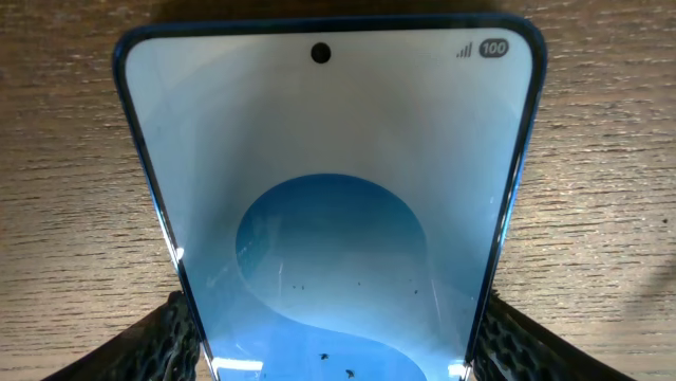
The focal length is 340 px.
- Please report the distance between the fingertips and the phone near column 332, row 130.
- Looks like 5.4 cm.
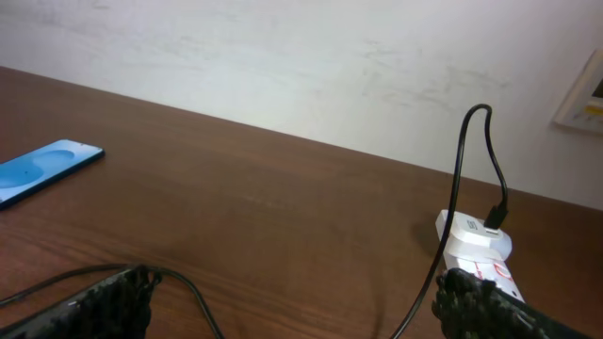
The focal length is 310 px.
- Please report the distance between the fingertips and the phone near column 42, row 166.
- Looks like 44.5 cm.
